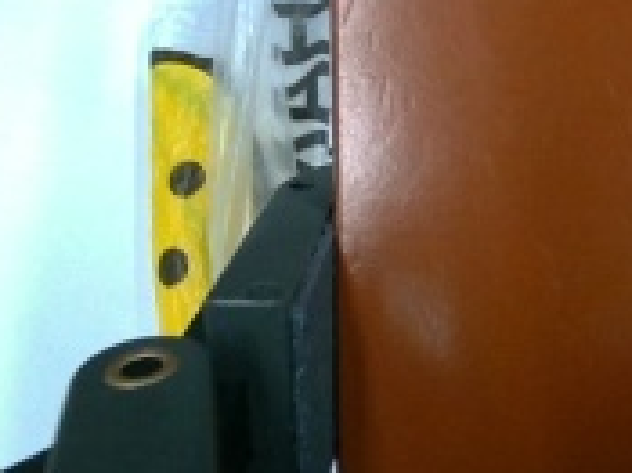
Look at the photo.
camera proximity the spot at pixel (518, 204) vs the spot at pixel (214, 204): the spot at pixel (518, 204)
the spot at pixel (214, 204) ↔ the spot at pixel (377, 380) distance: 17.1 cm
the spot at pixel (615, 225) observed depth: 7.7 cm
which nearer the spot at pixel (258, 355) vs the spot at pixel (12, 59): the spot at pixel (258, 355)
the spot at pixel (615, 225) distance from the spot at pixel (518, 74): 1.9 cm
